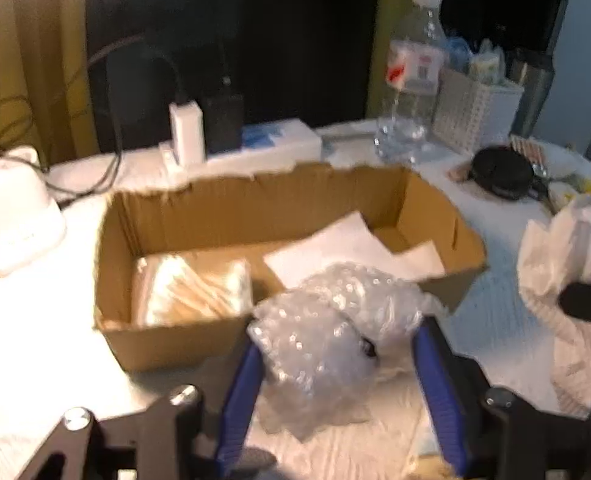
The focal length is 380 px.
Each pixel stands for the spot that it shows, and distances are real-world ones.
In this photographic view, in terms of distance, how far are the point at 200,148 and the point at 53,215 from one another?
174mm

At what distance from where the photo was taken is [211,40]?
2.481ft

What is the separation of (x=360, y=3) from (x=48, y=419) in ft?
3.626

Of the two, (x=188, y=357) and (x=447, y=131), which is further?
(x=447, y=131)

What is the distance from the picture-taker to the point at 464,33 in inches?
58.09

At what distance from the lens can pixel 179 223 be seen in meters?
0.297

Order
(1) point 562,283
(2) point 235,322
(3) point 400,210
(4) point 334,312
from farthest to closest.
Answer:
(3) point 400,210, (2) point 235,322, (1) point 562,283, (4) point 334,312

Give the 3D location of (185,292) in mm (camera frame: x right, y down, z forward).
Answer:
(-75, 35, 244)

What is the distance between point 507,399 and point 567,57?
222.1 cm

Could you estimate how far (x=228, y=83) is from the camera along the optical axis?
1.229 feet

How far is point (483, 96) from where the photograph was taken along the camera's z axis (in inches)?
17.26

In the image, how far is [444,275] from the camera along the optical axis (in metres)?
0.225

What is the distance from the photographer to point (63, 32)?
382 mm

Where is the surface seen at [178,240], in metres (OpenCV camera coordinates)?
(-0.099, 0.001, 0.307)

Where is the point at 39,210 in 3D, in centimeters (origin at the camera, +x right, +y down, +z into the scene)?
(-26.5, -2.8, 31.9)

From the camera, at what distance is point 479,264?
9.42 inches

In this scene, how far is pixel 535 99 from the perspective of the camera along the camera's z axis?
1.618 feet

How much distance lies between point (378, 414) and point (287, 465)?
6.9 centimetres

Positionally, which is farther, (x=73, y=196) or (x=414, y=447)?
(x=73, y=196)

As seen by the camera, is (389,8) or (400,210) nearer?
(400,210)

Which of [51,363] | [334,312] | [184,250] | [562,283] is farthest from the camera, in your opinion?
[184,250]

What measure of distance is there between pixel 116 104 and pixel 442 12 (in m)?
1.375
